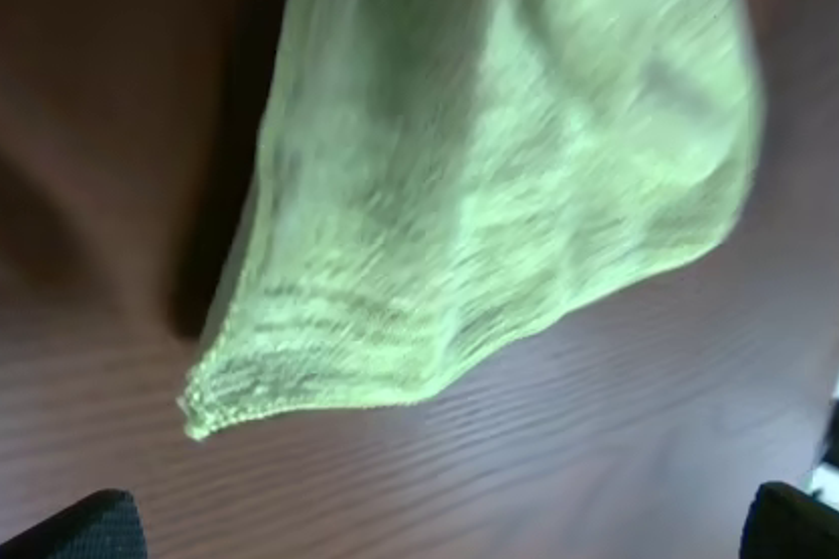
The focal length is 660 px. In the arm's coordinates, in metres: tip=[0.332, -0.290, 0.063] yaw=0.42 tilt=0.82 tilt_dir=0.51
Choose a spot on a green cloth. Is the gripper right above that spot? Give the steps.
Green cloth: at (513, 116)
Going straight down, the gripper lands at: (224, 381)
Error right in the picture ≈ 0.093 m
Error up in the picture ≈ 0.044 m
Picture right, in the arm's axes = (cos(yaw), sin(yaw)) = (cos(0.42), sin(0.42)) = (0.913, 0.408)
Picture up, in the arm's axes = (-sin(yaw), cos(yaw)) = (-0.408, 0.913)
Move = error right · picture right + error up · picture up = 0.093 · (0.913, 0.408) + 0.044 · (-0.408, 0.913) = (0.067, 0.078) m
Goal = tip + move = (0.332, -0.290) + (0.067, 0.078) = (0.399, -0.212) m
Length of the move = √(0.067² + 0.078²) = 0.103 m
Lined up (within 0.02 m)? 0.103 ≥ 0.02, so no
